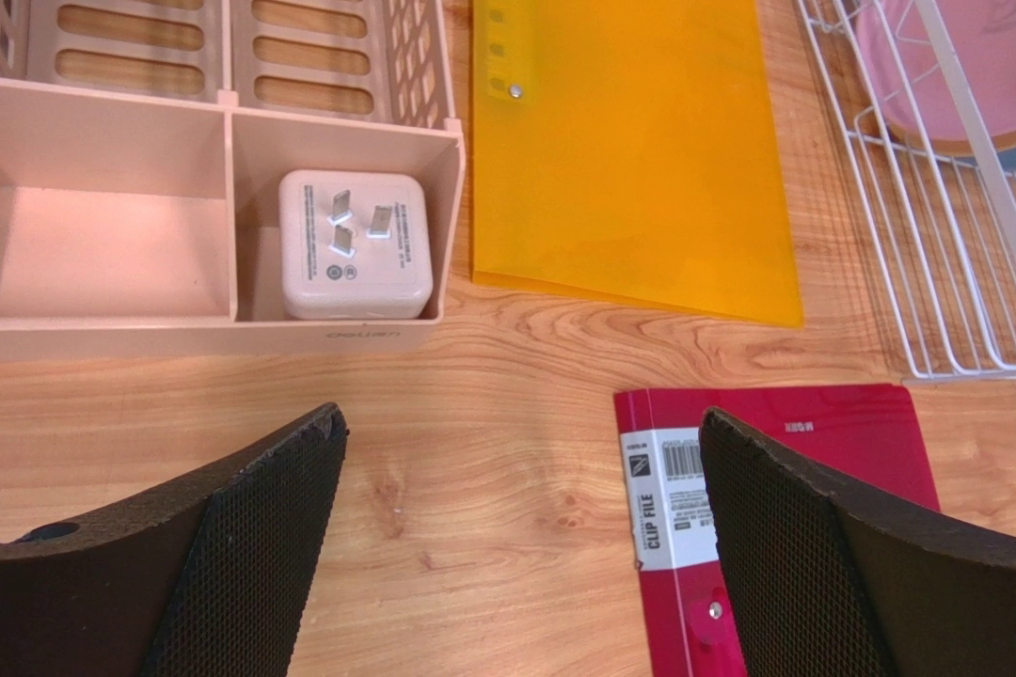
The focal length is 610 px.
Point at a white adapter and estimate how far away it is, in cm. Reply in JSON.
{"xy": [357, 275], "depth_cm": 23.3}
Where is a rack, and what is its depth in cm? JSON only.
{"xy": [976, 228], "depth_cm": 52.2}
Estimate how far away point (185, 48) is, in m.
0.291
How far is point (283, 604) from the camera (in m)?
0.112
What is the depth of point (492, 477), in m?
0.297
